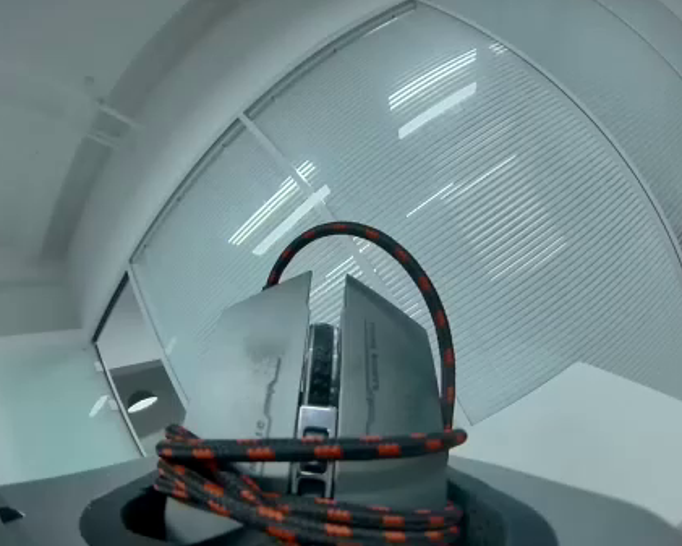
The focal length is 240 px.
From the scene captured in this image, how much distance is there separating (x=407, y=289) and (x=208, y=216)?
1070mm

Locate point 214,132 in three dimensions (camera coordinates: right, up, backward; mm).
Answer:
(-664, 818, -1208)

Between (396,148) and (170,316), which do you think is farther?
(170,316)

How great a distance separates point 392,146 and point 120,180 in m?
1.914

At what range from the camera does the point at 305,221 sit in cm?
105.4

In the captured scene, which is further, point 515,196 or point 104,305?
point 104,305

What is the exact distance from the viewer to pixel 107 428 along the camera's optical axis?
1.122 metres

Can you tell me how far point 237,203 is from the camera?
1171mm

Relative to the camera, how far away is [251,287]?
1080 mm

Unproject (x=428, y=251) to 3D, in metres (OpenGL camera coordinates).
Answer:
(0.322, 0.083, -0.909)

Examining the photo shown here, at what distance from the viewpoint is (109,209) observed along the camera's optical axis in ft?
4.686

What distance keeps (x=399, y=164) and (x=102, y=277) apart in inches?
82.19

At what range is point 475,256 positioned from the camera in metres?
0.865

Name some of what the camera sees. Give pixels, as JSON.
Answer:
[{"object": "grey mouse", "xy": [353, 368]}]

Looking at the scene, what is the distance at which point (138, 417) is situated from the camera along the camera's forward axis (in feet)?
4.572

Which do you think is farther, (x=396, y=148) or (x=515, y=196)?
(x=396, y=148)

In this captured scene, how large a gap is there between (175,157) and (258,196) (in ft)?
2.293

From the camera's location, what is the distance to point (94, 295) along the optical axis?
137.8 cm
